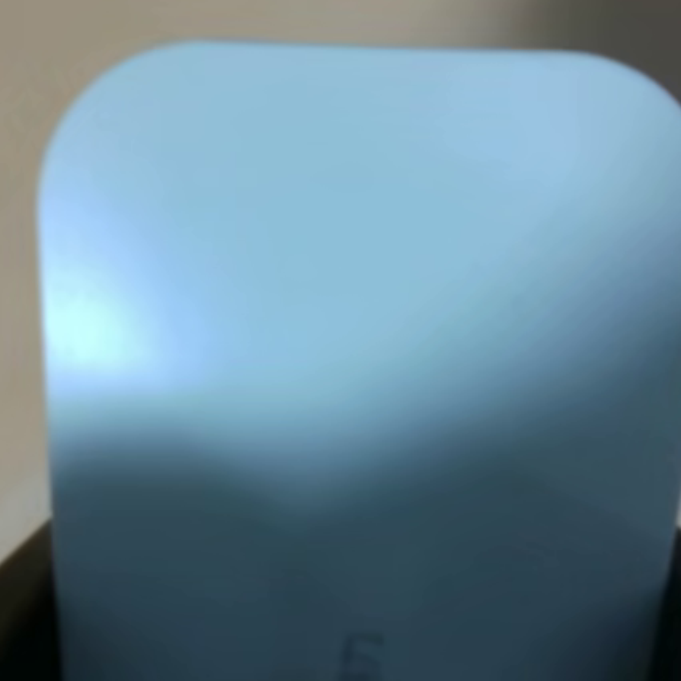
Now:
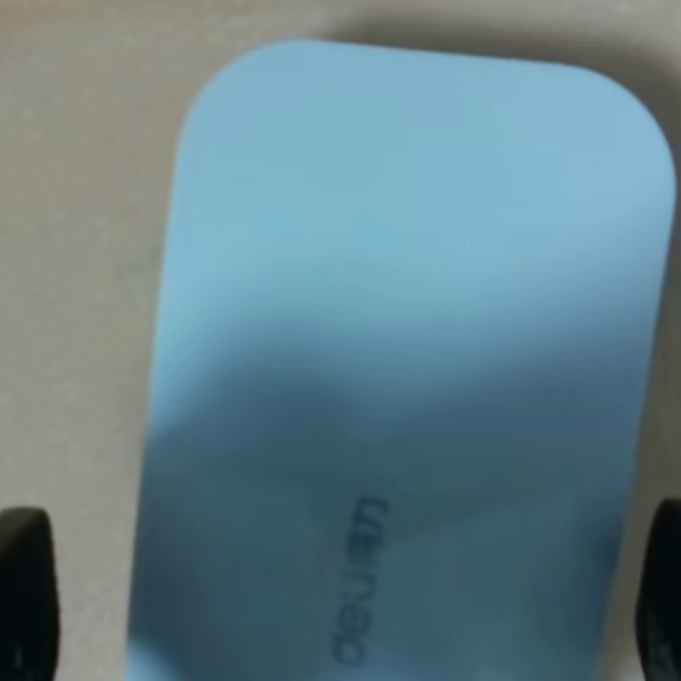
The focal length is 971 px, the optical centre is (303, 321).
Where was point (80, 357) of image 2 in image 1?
out of view
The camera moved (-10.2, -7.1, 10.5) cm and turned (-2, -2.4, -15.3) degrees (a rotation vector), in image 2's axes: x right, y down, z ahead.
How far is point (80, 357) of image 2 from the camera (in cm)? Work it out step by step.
In image 1: out of view, so can't triangulate
Depth ≈ 13.5 cm
